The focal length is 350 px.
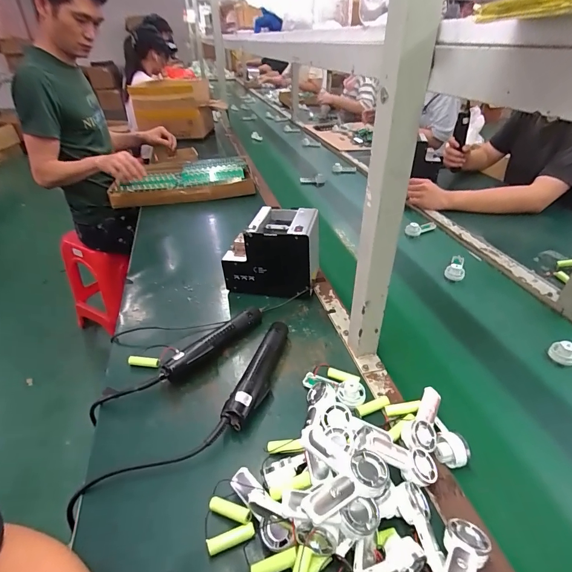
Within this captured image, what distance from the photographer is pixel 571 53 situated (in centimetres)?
24.4

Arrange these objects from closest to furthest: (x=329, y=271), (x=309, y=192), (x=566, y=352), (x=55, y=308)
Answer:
(x=566, y=352), (x=329, y=271), (x=309, y=192), (x=55, y=308)

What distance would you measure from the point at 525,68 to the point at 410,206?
837 mm

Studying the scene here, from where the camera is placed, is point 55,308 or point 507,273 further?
point 55,308

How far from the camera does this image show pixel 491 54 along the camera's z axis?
0.299 metres

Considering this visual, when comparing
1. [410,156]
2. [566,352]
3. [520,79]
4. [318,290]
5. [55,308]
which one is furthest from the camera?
[55,308]

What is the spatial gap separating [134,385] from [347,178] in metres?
1.116

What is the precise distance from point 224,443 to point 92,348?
1418 millimetres

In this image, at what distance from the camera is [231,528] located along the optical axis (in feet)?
1.270

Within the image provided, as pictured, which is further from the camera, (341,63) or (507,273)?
(507,273)

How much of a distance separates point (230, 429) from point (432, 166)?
1188 millimetres

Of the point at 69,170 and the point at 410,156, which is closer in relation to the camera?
the point at 410,156

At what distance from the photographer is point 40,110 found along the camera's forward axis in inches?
40.71

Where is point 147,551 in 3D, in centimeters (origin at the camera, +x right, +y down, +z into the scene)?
(-14.9, 28.6, 38.1)

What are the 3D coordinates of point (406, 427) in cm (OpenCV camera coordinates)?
(15.9, 18.7, 47.0)

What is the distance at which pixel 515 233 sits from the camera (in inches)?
40.37

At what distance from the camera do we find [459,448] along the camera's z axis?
44.0cm

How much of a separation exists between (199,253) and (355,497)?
69.7 cm

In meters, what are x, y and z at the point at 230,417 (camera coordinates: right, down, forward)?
(-0.075, 0.176, 0.474)

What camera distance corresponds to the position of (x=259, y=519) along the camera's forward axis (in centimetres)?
37.9

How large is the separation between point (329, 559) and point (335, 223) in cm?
114.3

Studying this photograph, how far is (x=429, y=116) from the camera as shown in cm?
169.6

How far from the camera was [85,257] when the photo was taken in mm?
1401
